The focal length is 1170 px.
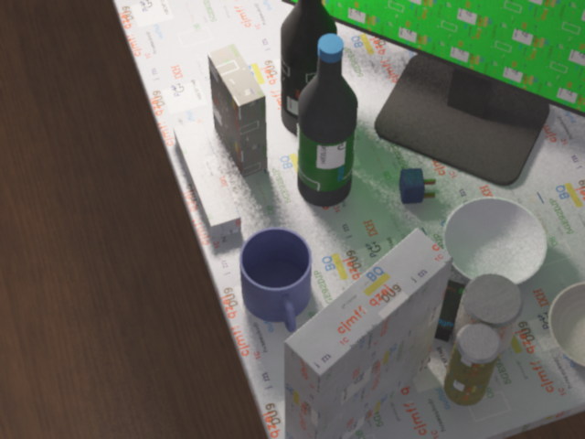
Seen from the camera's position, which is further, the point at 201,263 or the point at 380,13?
the point at 201,263

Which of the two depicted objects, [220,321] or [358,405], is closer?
[358,405]

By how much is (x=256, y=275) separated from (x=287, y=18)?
33.9 cm

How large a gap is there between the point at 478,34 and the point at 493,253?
0.958 feet

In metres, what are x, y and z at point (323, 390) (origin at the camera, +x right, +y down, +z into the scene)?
(0.032, 0.179, 1.223)

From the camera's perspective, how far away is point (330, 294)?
5.059 feet

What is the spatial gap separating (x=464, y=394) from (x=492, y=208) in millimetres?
280

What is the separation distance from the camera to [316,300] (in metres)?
1.537

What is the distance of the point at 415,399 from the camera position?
1465mm

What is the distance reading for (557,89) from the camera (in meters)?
1.540

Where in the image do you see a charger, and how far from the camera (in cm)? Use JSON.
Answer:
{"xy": [414, 186], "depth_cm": 158.0}

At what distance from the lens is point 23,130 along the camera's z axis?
102.33 inches

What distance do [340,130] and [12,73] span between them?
1.424 metres

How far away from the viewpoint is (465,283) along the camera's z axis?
1.551 meters

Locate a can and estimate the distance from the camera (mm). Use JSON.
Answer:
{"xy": [472, 363], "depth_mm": 1351}

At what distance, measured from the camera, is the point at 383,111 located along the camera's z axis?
168.7 cm

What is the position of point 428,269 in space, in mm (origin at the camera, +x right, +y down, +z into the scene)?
(145, 53, 1247)

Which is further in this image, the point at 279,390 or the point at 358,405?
the point at 279,390

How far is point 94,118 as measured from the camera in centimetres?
261.7
